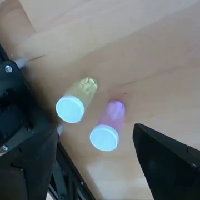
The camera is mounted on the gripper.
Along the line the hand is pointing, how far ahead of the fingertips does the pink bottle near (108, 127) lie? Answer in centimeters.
Approximately 5.2 centimeters.
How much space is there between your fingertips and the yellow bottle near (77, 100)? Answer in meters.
Approximately 0.058 meters.
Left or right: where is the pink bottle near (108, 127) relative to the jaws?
Right.
